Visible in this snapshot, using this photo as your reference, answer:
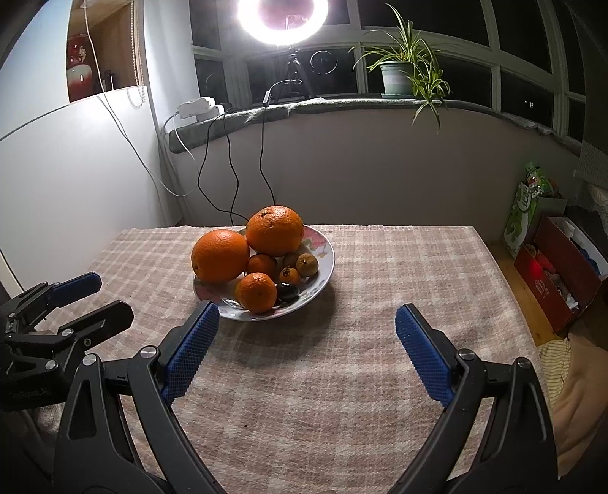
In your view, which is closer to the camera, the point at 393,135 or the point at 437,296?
the point at 437,296

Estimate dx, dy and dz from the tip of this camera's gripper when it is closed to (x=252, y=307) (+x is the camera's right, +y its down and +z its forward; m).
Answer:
(-0.051, 0.026, 0.079)

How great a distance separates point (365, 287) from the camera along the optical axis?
26.6cm

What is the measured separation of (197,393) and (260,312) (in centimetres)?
10.6

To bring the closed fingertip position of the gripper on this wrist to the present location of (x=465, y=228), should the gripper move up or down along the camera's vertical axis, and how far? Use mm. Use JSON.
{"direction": "up", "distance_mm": 56}

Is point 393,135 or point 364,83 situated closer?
point 393,135

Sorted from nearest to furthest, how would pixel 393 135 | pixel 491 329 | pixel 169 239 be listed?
1. pixel 491 329
2. pixel 169 239
3. pixel 393 135

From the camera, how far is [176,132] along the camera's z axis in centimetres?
56.6

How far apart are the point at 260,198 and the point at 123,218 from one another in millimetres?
420

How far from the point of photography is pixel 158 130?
597 millimetres

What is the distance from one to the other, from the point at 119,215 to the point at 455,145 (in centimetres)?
93.7

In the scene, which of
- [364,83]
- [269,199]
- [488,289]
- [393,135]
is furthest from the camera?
[364,83]

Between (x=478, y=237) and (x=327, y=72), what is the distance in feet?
3.938

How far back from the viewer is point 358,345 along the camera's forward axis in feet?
0.671

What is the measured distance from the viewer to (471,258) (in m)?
0.272

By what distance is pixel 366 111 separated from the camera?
502 mm

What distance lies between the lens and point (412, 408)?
0.456ft

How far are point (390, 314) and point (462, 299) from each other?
0.306 feet

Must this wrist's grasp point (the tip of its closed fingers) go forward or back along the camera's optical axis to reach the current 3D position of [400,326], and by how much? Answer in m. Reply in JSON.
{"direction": "back", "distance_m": 0.024}

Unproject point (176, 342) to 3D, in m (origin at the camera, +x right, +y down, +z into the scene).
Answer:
(-0.050, 0.039, 0.074)

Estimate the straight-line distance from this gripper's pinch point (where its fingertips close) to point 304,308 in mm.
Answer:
127

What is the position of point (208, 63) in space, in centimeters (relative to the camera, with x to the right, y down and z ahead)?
(-49.9, -90.2, 86.1)

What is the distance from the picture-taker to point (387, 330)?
0.212m

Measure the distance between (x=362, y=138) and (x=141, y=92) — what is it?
692 millimetres

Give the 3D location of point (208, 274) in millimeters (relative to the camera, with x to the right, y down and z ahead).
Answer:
(-107, 38, 239)

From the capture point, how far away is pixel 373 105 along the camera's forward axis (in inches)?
19.28

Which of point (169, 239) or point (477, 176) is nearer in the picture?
point (169, 239)
